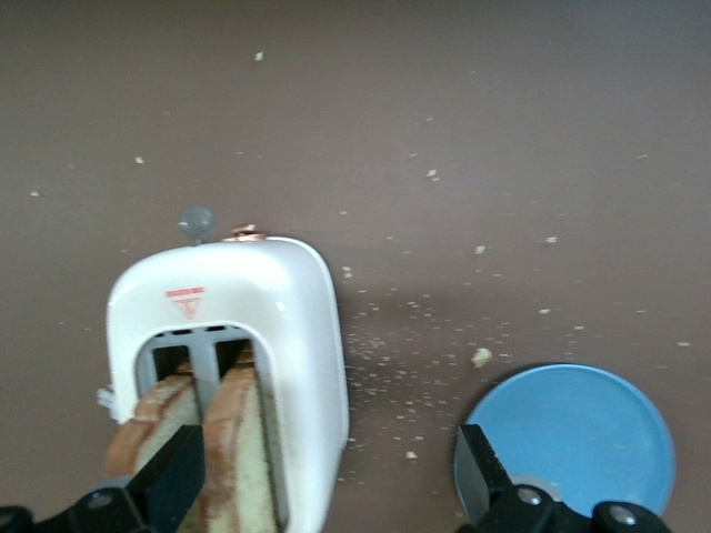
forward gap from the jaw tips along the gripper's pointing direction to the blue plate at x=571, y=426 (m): 0.243
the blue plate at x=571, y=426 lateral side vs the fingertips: right
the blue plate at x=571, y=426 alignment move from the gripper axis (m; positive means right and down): 0.216, 0.111
